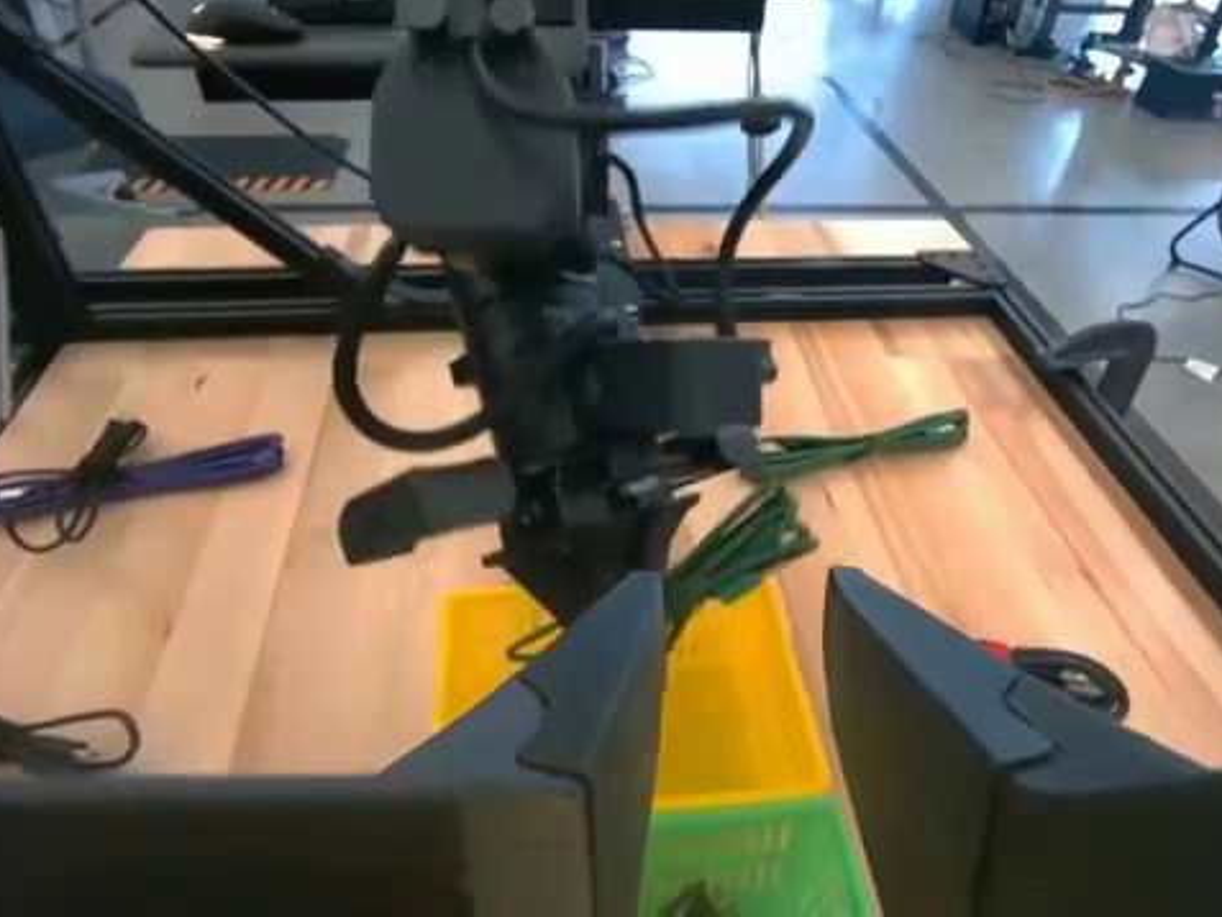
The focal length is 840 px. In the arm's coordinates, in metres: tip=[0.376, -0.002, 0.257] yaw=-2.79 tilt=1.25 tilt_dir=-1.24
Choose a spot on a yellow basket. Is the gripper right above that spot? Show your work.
Yellow basket: pixel (736, 708)
Spot straight below the gripper: below the picture
Error right in the picture ~ 0.036 m
Error up in the picture ~ 0.162 m
Picture right, in the arm's axes = (cos(yaw), sin(yaw)) = (cos(-2.79), sin(-2.79)) = (-0.939, -0.344)
Picture up, in the arm's axes = (-sin(yaw), cos(yaw)) = (0.344, -0.939)
Move = error right * picture right + error up * picture up = 0.036 * (-0.939, -0.344) + 0.162 * (0.344, -0.939) = (0.022, -0.165) m
New position = tip + move = (0.376, -0.002) + (0.022, -0.165) = (0.398, -0.167) m
Distance to move = sqrt(0.022**2 + (-0.165)**2) = 0.166 m
Lined up (within 0.02 m)? 0.166 >= 0.02, so no
